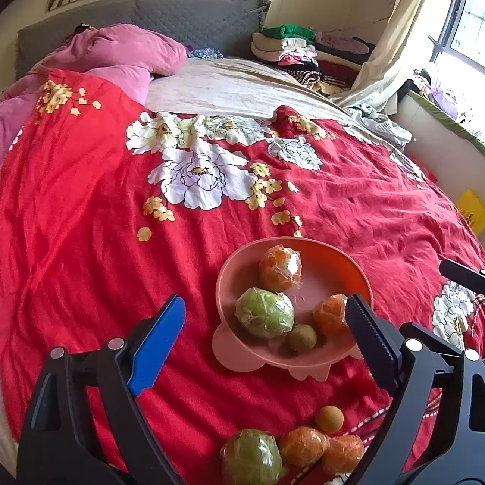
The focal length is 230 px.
the wrapped green fruit at (264, 312) grasp width (m): 0.05
3D dist the small brown-green fruit at (302, 338) to the small tan fruit at (328, 419) (m): 0.08
distance from the pink bowl at (350, 261) to the wrapped green fruit at (264, 312) (m): 0.12
the pink bowl at (350, 261) camera distance (m): 0.24
the small brown-green fruit at (302, 338) distance to camera (m): 0.18
